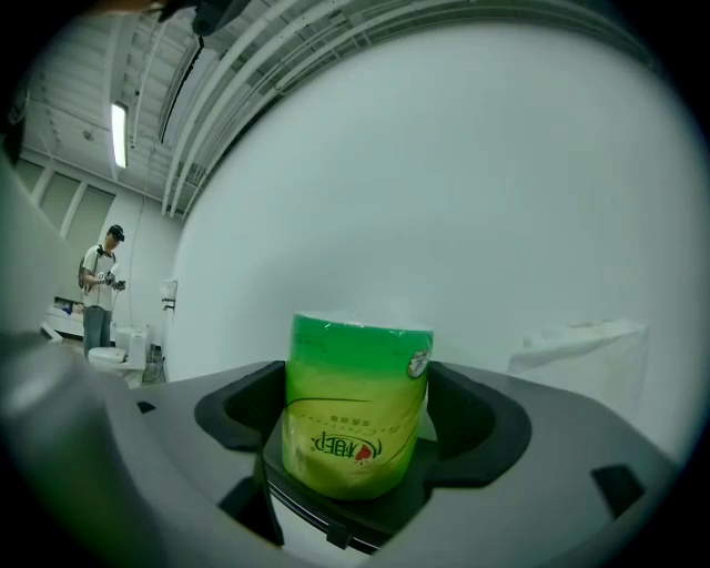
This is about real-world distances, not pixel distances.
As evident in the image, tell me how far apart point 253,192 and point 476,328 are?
0.544 metres

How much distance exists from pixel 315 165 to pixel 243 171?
529 millimetres

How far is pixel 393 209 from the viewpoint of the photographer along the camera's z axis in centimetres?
16.6

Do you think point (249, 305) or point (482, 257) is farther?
point (249, 305)

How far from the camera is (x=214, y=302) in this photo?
384 millimetres

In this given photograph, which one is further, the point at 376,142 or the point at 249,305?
the point at 249,305

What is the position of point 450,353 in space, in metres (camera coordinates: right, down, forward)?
(0.078, 0.057, 0.115)

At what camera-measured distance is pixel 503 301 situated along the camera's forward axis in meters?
0.103

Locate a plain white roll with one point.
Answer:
(576, 340)

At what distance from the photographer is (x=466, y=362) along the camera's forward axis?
108 millimetres

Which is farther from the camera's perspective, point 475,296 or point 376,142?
point 376,142

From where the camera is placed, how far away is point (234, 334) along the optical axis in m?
0.289

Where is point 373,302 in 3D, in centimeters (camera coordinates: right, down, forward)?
(1.9, 2.0, 15.7)

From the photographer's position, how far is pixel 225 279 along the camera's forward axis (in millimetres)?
363

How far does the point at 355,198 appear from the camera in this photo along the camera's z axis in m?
0.195

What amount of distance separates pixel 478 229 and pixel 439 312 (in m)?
0.080

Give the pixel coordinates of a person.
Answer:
(100, 294)

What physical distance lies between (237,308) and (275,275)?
14.0 cm

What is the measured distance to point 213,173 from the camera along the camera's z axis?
4.520ft
